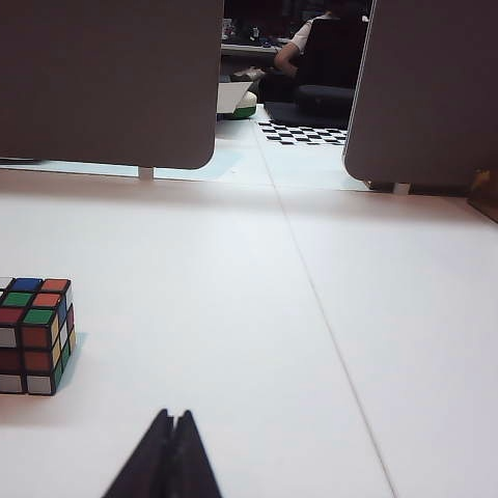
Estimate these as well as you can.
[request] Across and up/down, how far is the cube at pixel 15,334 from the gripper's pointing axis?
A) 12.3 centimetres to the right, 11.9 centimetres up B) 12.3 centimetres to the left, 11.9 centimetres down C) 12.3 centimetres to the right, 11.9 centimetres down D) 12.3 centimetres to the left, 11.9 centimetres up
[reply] B
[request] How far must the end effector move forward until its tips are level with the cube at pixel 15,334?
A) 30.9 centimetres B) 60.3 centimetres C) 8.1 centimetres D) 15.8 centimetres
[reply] D
